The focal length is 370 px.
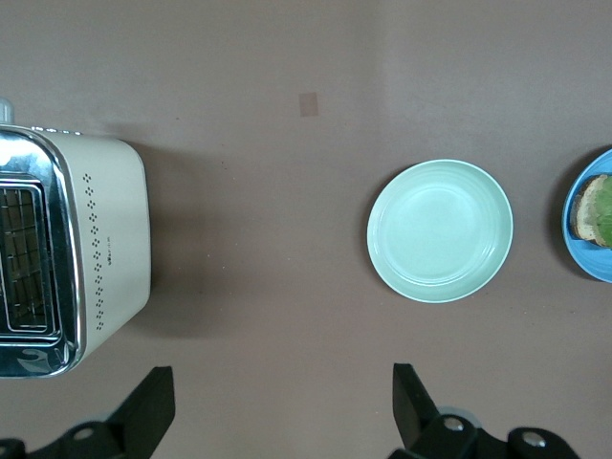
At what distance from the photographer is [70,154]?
34.9cm

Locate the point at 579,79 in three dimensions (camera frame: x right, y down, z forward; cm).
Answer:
(35.7, -20.3, 48.4)

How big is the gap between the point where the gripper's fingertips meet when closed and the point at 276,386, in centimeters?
44.3

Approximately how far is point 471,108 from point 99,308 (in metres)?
0.513

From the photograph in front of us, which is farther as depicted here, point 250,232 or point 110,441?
point 250,232

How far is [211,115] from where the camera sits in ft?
1.617

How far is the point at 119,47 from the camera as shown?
47.6 cm

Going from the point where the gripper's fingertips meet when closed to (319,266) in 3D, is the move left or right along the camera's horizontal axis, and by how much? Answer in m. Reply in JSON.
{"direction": "right", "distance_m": 0.026}

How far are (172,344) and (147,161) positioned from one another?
27.2 cm

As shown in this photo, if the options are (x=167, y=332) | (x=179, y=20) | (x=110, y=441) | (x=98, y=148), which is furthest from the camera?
(x=167, y=332)

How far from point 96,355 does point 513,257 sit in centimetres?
63.7

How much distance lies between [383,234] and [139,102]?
0.374 meters

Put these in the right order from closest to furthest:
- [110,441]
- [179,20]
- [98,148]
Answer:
[110,441], [98,148], [179,20]

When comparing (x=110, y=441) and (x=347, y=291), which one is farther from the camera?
(x=347, y=291)

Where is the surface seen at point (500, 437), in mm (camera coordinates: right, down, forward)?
(305, 325, 585)

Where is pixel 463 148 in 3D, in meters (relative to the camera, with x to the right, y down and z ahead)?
(0.210, -0.115, 0.501)

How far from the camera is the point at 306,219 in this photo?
0.520 m

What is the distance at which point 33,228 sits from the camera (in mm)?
364

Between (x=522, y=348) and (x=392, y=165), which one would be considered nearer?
(x=392, y=165)

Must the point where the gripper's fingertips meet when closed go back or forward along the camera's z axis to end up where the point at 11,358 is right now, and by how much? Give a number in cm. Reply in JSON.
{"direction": "forward", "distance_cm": 20.0}

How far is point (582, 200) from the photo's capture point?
0.498 meters

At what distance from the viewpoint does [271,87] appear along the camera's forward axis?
486mm

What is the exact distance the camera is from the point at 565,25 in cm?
47.2

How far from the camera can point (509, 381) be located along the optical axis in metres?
0.567

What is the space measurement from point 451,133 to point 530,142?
0.109 m

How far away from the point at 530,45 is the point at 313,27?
28.2cm

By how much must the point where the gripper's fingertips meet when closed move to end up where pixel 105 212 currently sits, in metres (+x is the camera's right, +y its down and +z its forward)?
(-0.206, -0.084, 0.227)
